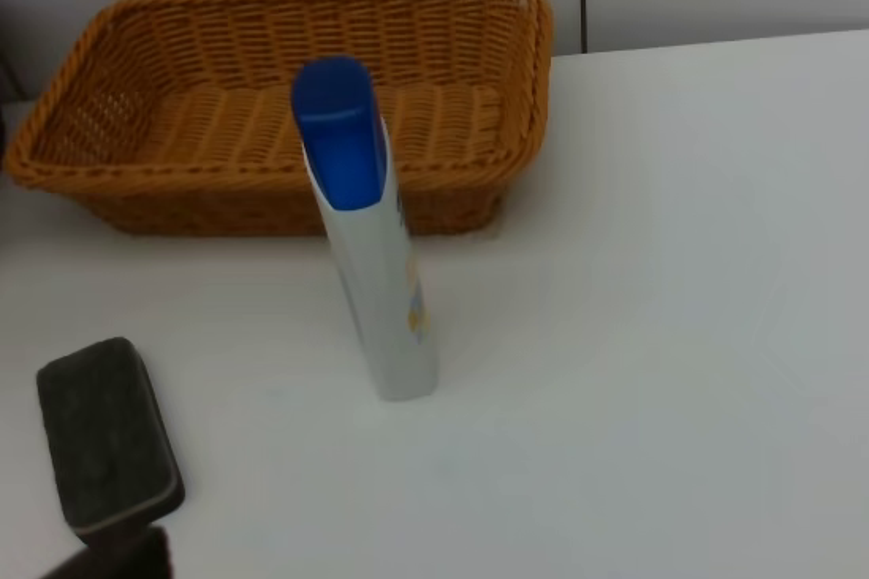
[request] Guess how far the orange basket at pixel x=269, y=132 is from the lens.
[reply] The orange basket at pixel x=269, y=132 sits about 62.1 cm away.
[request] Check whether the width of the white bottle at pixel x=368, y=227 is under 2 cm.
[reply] No
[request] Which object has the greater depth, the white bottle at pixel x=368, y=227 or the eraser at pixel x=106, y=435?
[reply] It would be the eraser.
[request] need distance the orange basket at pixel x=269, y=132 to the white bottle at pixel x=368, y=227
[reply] Best guess: 27.4 cm.
